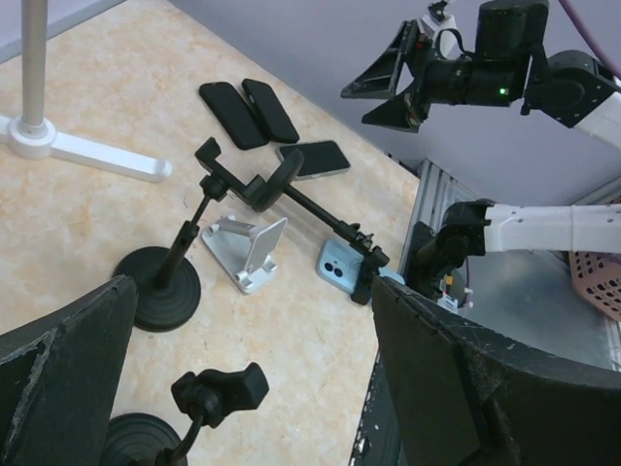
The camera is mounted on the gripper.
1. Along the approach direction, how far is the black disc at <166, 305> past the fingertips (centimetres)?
18.0 centimetres.
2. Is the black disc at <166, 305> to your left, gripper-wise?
Yes.
